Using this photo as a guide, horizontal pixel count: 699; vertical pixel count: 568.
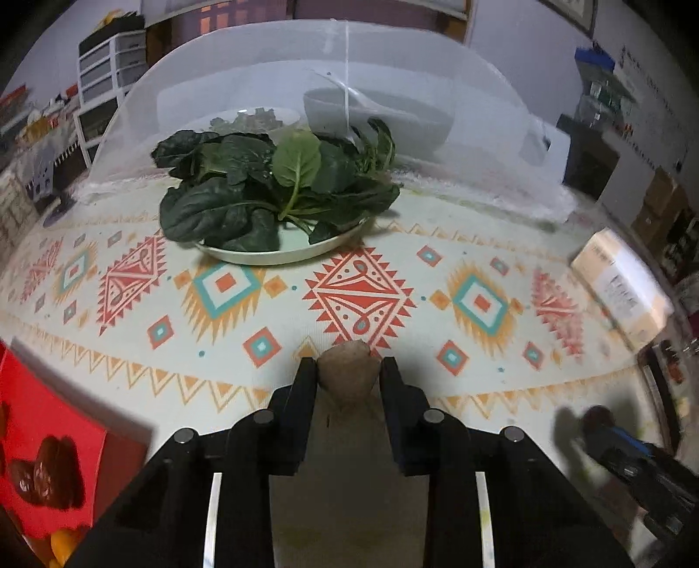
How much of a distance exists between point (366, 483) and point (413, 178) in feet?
0.901

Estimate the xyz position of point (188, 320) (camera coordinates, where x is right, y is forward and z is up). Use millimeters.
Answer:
(-101, 146, -16)

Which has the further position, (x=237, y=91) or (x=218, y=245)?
(x=237, y=91)

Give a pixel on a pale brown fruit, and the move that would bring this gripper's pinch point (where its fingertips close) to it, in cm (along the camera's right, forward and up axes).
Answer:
[347,376], offset (0.0, -2.2, 0.1)

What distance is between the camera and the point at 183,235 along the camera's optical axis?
0.451 ft

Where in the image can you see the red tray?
(47, 419)

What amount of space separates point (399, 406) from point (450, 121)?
31.0cm

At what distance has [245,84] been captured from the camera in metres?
0.290

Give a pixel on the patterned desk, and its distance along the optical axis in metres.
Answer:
(436, 393), 0.137 metres

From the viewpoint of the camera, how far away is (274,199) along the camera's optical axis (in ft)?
0.558

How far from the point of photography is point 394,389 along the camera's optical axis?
0.300 feet

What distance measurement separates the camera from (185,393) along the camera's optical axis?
4.68 inches

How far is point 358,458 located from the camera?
112 mm

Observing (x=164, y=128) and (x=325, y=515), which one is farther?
(x=164, y=128)

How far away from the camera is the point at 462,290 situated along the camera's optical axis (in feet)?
0.615

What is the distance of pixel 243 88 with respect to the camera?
0.296 meters

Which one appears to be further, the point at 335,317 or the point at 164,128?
the point at 164,128

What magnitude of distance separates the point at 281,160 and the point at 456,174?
195 mm

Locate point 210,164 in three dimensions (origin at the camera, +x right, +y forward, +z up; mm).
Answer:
(-104, 166, 98)

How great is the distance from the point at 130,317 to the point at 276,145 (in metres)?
0.162
